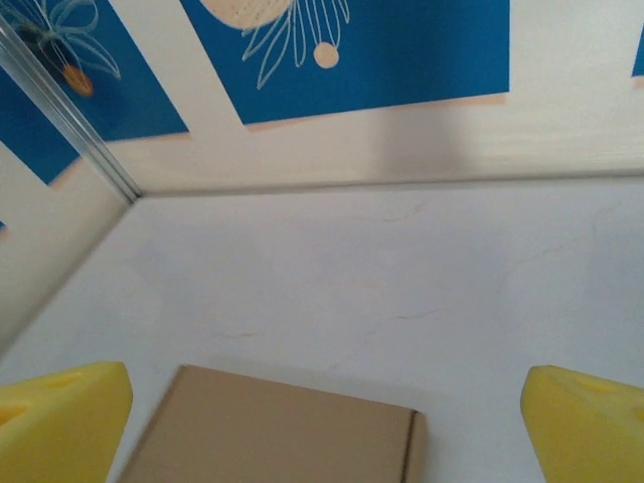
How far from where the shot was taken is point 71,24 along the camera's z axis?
2.103 feet

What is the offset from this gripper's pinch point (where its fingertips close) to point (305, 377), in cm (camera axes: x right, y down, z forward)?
(-1.8, 12.6, 36.7)

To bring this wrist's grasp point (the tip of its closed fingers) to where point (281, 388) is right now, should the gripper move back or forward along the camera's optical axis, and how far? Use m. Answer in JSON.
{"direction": "forward", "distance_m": 0.320}

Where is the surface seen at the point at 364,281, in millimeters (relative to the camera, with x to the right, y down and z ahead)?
(60, 53, 531)

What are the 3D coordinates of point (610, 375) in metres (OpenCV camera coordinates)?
(0.268, 0.124, 0.362)

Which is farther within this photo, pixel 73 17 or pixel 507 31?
pixel 73 17

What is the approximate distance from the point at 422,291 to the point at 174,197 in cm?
59.3

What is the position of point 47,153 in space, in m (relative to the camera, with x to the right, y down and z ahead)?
(-0.543, -0.176, 0.780)

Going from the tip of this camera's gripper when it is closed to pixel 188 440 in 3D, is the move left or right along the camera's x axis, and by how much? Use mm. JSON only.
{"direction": "left", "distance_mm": 136}

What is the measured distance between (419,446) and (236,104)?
0.56 meters

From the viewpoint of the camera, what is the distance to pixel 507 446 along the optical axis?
350 millimetres

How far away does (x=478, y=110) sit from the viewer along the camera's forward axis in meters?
0.53

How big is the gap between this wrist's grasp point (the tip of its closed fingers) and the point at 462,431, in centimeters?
33.9

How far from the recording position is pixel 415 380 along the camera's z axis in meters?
0.42

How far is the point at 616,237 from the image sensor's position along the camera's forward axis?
45.5 cm

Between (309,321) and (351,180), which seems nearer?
(309,321)

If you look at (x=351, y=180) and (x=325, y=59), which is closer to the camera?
(x=325, y=59)

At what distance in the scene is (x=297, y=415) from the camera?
389mm

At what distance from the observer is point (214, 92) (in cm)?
64.8

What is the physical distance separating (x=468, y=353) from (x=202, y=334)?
1.156ft

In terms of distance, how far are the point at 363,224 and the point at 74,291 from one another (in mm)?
552

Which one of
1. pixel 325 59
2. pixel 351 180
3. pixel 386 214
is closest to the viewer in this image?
pixel 325 59

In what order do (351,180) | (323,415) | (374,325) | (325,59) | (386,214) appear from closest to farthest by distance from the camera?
(323,415) → (374,325) → (325,59) → (386,214) → (351,180)

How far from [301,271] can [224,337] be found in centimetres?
14.1

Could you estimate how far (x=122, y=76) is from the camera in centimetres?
68.9

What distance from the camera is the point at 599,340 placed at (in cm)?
38.6

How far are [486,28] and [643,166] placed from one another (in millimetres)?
278
